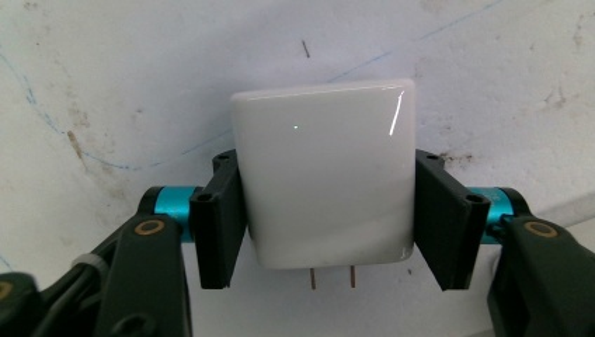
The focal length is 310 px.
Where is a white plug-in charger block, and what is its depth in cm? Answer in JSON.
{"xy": [324, 136], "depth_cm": 7.1}
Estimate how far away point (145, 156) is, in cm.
10.6
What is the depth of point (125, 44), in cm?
9.6
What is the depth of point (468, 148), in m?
0.101
